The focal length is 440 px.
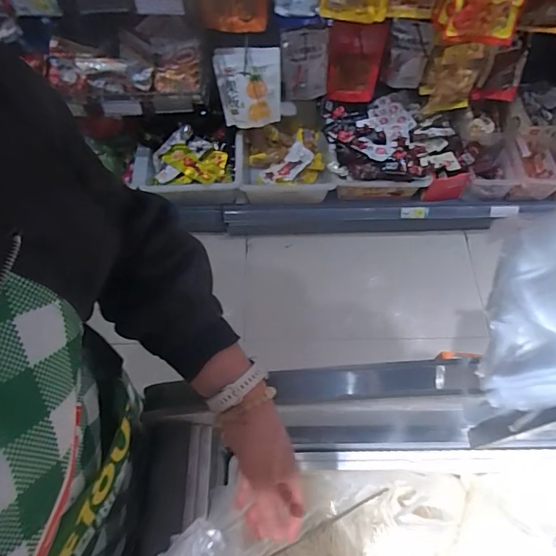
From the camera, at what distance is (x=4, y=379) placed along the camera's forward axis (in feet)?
0.769

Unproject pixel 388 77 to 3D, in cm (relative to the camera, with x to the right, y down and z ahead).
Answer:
(35.1, -63.4, 139.4)

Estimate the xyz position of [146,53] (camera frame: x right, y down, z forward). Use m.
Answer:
(-0.362, -0.621, 1.225)

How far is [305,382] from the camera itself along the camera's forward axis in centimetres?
53.4

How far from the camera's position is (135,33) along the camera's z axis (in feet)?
3.916

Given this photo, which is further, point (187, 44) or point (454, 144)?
point (454, 144)

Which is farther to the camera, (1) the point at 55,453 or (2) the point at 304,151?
(2) the point at 304,151

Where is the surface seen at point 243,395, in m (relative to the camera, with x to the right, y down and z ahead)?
(-0.033, 0.113, 0.428)

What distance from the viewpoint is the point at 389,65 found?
1.334 m

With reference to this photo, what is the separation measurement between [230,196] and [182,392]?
103.1 cm

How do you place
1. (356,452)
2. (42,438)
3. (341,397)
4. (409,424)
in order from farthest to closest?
(356,452) > (409,424) > (341,397) > (42,438)

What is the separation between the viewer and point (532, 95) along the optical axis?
54.13 inches

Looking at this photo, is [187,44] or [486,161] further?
[486,161]

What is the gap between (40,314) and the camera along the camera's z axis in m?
0.256

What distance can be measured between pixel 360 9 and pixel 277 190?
0.526m

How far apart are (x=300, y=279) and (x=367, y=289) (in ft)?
0.787

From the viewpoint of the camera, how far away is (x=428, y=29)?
1.252 metres

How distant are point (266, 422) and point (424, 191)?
117.1 centimetres

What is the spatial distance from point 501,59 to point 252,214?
87.8cm

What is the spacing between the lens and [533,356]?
10.96 inches

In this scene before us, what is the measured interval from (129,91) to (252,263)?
69.4cm

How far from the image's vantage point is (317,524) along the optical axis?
695 mm

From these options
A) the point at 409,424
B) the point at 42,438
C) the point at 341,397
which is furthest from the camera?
the point at 409,424
